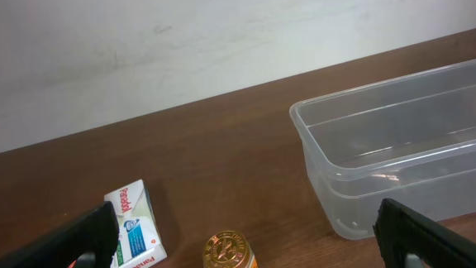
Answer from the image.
For the tool to point directly at the white Panadol box at <141, 251>, does it move up or down in the camera picture?
A) down B) up
A) down
Measure the gap from the fingertips to the gold-capped jar at <227, 252>.
A) 2.9 inches B) 1.4 inches C) 11.4 inches D) 5.7 inches
D) 5.7 inches
Which way is the light-blue label at <131, 225>, left or right of the gripper jaws?
A) right B) left
B) left
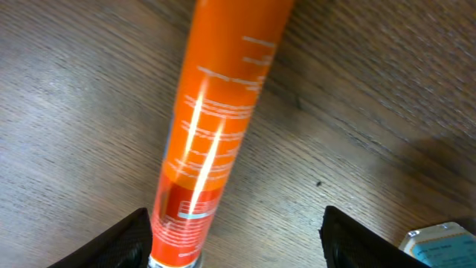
For the tool to point directly at the light-blue label at <447, 252>, does it move up or down in the camera picture?
A) down B) up
A) down
Measure the gap from the fingertips to the orange tube at <236, 25>.
A) 4.1 inches B) 6.0 inches C) 2.8 inches
C) 2.8 inches
Which way is the light-blue label at <447, 252>, left or right of the gripper jaws?
A) left B) right
B) right
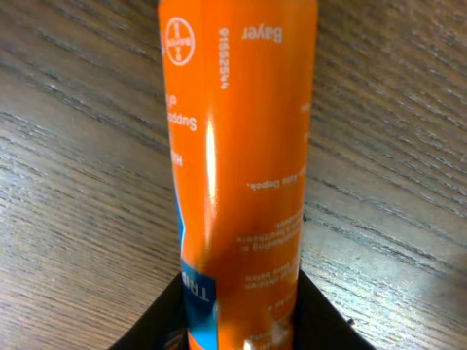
For the tool to point directly at the orange tube at <237, 43>, does it move up or down in the camera picture?
A) down B) up
B) up
Measure the gap from the fingertips to the light-blue label at <198, 291>.
A) 2.0 inches B) 3.5 inches C) 1.1 inches D) 0.7 inches
C) 1.1 inches
